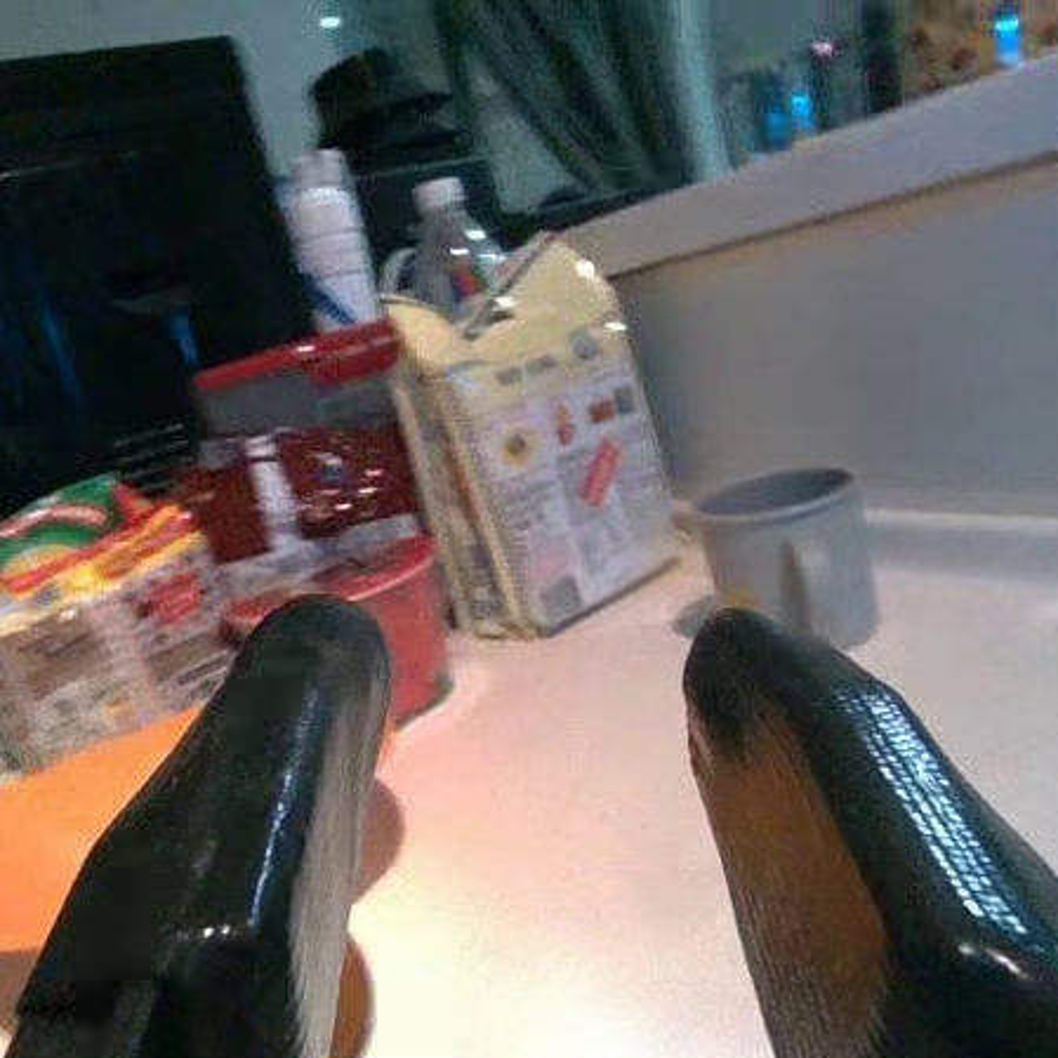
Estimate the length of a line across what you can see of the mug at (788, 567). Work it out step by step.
Real size ≈ 7.6 cm
Edges: (715, 590), (871, 543)
Size in the image = √((871 - 715)² + (590 - 543)²) = 163 px
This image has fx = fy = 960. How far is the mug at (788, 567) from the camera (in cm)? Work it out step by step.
Distance = focal length · real size / size in the image = 960 · 7.6 / 163 = 44.8 cm
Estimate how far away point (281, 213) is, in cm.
73.9
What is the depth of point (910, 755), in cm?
6.8
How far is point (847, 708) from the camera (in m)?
0.07
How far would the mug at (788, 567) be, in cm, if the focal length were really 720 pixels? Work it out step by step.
Distance = focal length · real size / size in the image = 720 · 7.6 / 163 = 33.6 cm
